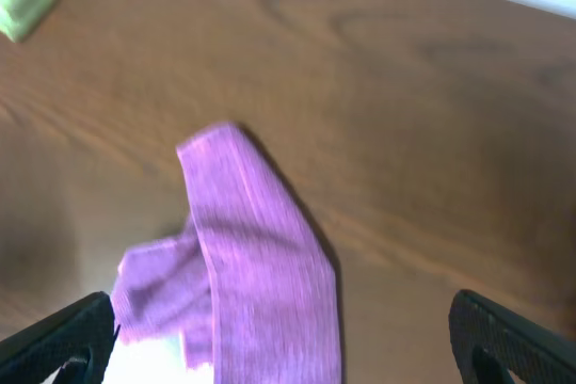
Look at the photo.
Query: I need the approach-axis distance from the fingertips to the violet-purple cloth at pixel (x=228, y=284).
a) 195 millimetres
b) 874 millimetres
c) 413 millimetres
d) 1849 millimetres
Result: a) 195 millimetres
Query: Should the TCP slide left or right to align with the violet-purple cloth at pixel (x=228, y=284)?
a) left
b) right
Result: a) left
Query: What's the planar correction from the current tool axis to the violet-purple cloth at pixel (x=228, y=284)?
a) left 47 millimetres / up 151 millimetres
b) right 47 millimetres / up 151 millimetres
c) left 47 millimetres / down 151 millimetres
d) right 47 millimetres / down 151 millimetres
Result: c) left 47 millimetres / down 151 millimetres
